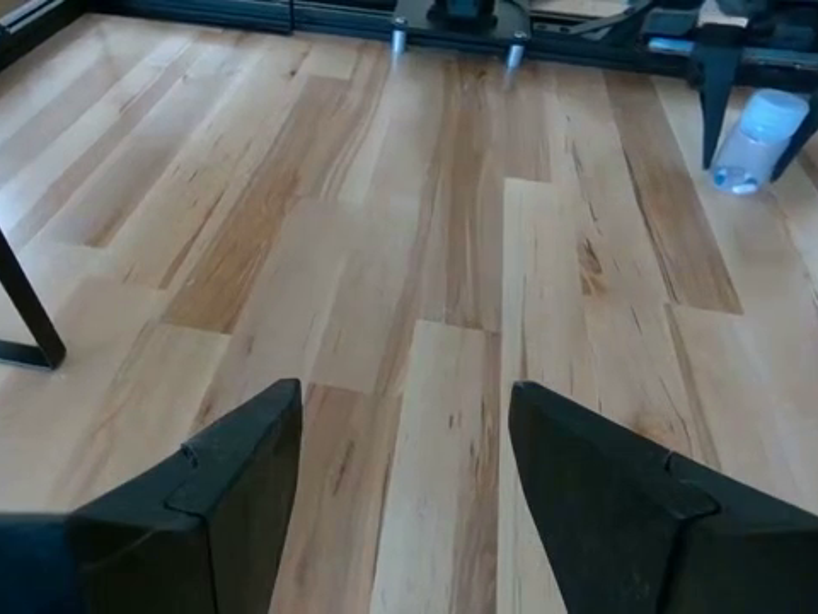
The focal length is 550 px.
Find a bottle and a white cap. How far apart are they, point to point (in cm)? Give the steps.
Bottle: pixel (759, 139), depth ≈ 35.4 cm
White cap: pixel (777, 110), depth ≈ 34.5 cm
Gap in the image plane ≈ 1.6 cm
Depth gap = 35.4 - 34.5 = 0.9 cm
Total distance = √(gap in the image plane² + depth gap²) = √(1.6² + 0.9²) = 1.8 cm
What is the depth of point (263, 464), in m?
0.075
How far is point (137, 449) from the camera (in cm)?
22.7
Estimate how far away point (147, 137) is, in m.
0.389
